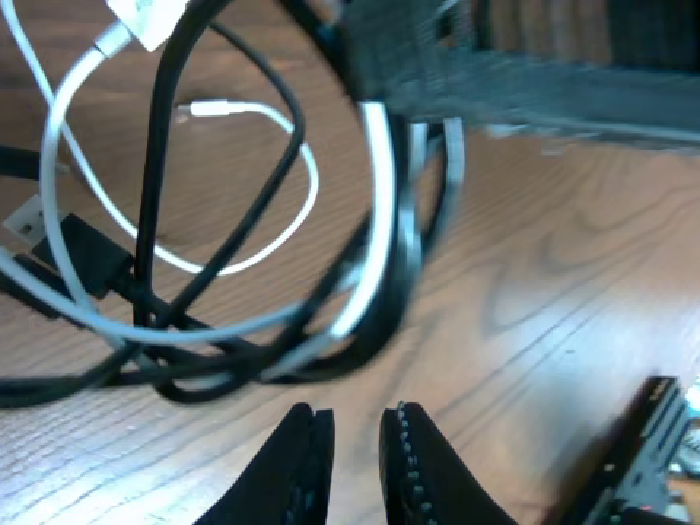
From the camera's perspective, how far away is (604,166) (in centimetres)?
49.3

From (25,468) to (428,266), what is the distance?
0.242 m

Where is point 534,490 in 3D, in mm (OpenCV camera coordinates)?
(145, 179, 366)

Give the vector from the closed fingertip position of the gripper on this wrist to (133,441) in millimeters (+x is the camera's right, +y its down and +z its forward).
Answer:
(-97, 45, 115)

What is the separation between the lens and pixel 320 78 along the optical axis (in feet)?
0.958

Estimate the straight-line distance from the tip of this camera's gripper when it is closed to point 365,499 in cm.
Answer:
21.0

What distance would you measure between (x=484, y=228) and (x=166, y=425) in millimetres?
261

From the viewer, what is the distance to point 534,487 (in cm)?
36.7

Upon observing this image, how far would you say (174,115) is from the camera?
23.8 centimetres

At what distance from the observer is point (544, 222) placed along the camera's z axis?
0.416 meters

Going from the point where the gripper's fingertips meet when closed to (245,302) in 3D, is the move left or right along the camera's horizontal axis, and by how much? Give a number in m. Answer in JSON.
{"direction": "left", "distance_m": 0.055}

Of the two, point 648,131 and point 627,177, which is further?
point 627,177

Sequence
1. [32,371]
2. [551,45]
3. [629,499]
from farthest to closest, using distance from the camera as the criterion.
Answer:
[629,499]
[32,371]
[551,45]

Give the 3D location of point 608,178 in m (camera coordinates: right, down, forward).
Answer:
(0.275, -0.089, 0.496)

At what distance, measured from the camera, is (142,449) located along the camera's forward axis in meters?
0.212

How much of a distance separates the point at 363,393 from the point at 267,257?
0.100 m

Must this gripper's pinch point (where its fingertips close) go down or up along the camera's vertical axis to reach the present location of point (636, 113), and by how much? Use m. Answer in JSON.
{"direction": "up", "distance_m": 0.056}

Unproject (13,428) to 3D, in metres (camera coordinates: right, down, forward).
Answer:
(-0.132, 0.065, 0.187)

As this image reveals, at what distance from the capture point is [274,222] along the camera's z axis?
0.264 meters

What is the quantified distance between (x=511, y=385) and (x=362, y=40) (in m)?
0.342

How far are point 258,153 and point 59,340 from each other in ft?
0.437

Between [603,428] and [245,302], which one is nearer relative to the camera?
[245,302]

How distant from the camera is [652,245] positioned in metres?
0.540

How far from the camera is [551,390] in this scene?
394 millimetres

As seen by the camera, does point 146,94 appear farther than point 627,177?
No

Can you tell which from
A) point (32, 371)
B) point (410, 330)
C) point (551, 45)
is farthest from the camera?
point (410, 330)

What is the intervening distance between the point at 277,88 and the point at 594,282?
1.157ft
